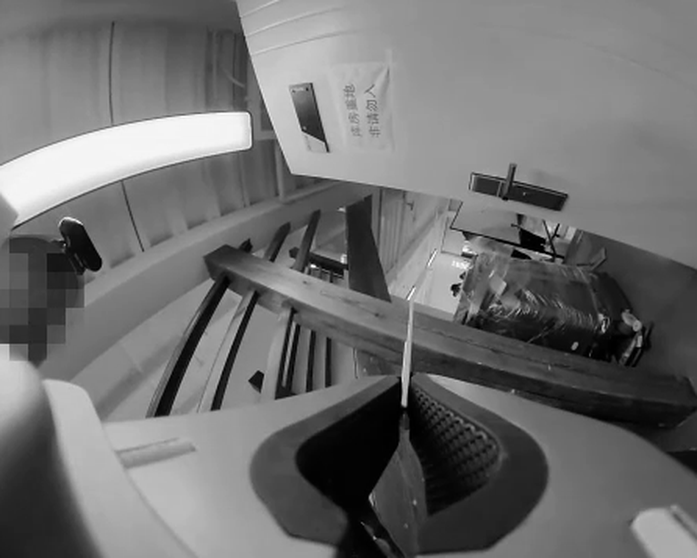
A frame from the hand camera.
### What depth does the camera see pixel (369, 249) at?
1.58 m from the camera.

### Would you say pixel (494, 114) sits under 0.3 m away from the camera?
nope

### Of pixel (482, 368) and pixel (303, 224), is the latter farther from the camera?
yep

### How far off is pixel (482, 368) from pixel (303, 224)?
I'd say 1.59 m.

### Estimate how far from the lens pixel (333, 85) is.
Looks like 0.67 m.

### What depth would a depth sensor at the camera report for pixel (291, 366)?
I'd say 2.44 m.

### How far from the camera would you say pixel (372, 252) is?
Pixel (372, 252) sits about 1.54 m away.

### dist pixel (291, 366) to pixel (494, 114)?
I'd say 2.58 m.

